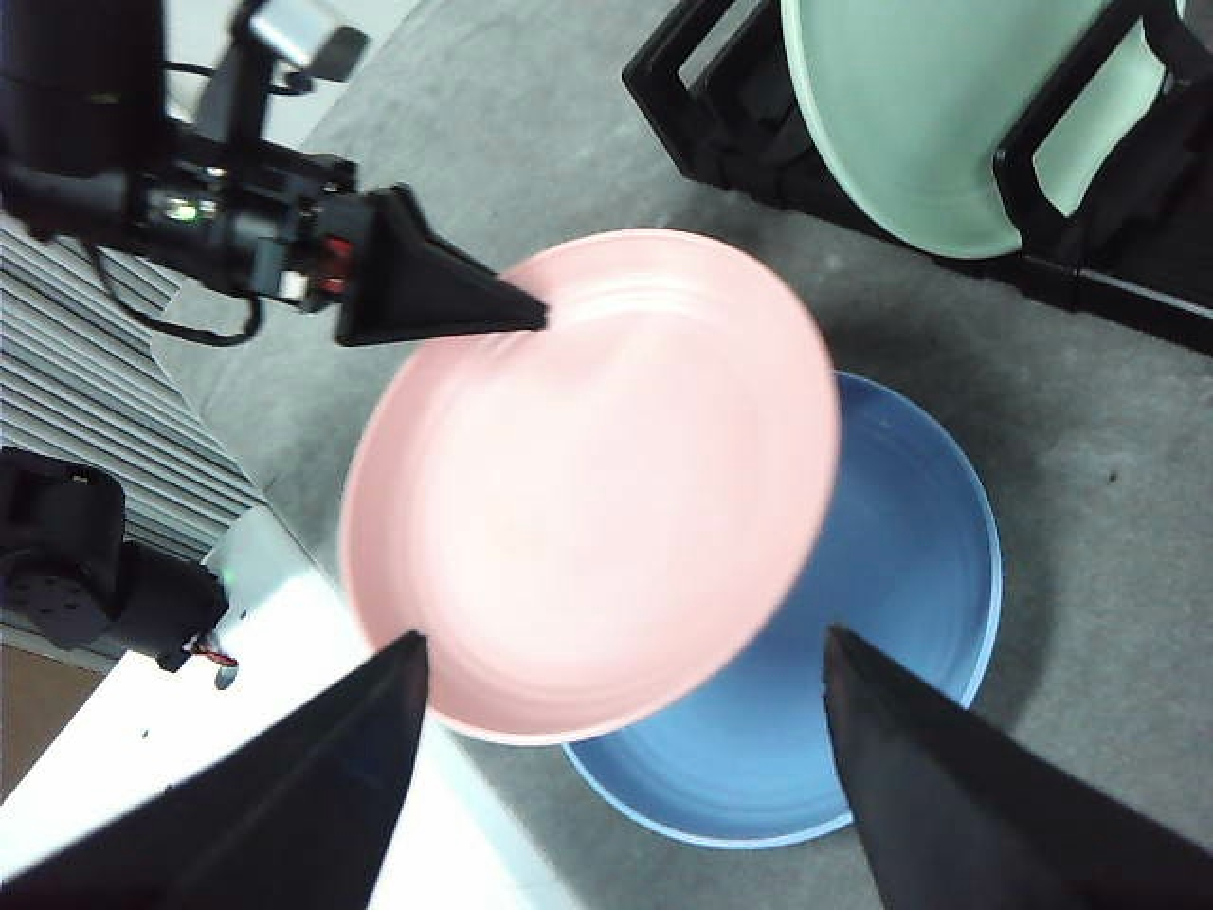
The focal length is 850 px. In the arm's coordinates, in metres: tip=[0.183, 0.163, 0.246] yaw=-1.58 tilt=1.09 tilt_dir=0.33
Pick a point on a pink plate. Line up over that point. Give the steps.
Pink plate: pixel (588, 476)
Where the gripper would land: (979, 891)
Error right in the picture ~ -0.096 m
Error up in the picture ~ 0.140 m
Picture right, in the arm's axes = (cos(yaw), sin(yaw)) = (cos(-1.58), sin(-1.58)) = (-0.009, -1.000)
Picture up, in the arm's axes = (-sin(yaw), cos(yaw)) = (1.000, -0.009)
Move = error right * picture right + error up * picture up = -0.096 * (-0.009, -1.000) + 0.140 * (1.000, -0.009) = (0.141, 0.095) m
Goal = tip + move = (0.183, 0.163) + (0.141, 0.095) = (0.324, 0.258) m
Length of the move = sqrt(0.141**2 + 0.095**2) = 0.170 m
Lined up already (within 0.02 m)? 0.170 >= 0.02, so no
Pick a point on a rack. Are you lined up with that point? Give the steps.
Rack: pixel (730, 124)
Where the gripper would land: (979, 891)
Error right in the picture ~ -0.030 m
Error up in the picture ~ 0.350 m
Picture right, in the arm's axes = (cos(yaw), sin(yaw)) = (cos(-1.58), sin(-1.58)) = (-0.009, -1.000)
Picture up, in the arm's axes = (-sin(yaw), cos(yaw)) = (1.000, -0.009)
Move = error right * picture right + error up * picture up = -0.030 * (-0.009, -1.000) + 0.350 * (1.000, -0.009) = (0.350, 0.027) m
Goal = tip + move = (0.183, 0.163) + (0.350, 0.027) = (0.533, 0.190) m
Length of the move = sqrt(0.350**2 + 0.027**2) = 0.351 m
Lined up (within 0.02 m)? 0.351 >= 0.02, so no
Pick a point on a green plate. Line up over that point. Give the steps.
Green plate: pixel (948, 112)
Where the gripper would land: (979, 891)
Error right in the picture ~ 0.067 m, ignoring height (the point only appears left of the landing spot because of the viewpoint)
Error up in the picture ~ 0.260 m
Picture right, in the arm's axes = (cos(yaw), sin(yaw)) = (cos(-1.58), sin(-1.58)) = (-0.009, -1.000)
Picture up, in the arm's axes = (-sin(yaw), cos(yaw)) = (1.000, -0.009)
Move = error right * picture right + error up * picture up = 0.067 * (-0.009, -1.000) + 0.260 * (1.000, -0.009) = (0.259, -0.069) m
Goal = tip + move = (0.183, 0.163) + (0.259, -0.069) = (0.442, 0.094) m
Length of the move = sqrt(0.259**2 + (-0.069)**2) = 0.268 m
Lined up already (within 0.02 m)? 0.268 >= 0.02, so no
